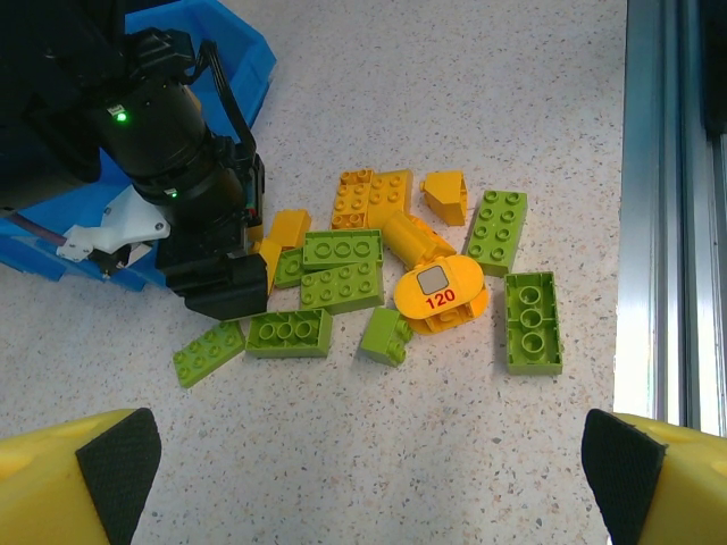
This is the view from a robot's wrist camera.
the blue rectangular plastic bin camera range (cm) = 48.6
distance camera to the green brick located at (212, 349) (cm) = 37.0
object width the small green lego located at (387, 334) (cm) = 3.0
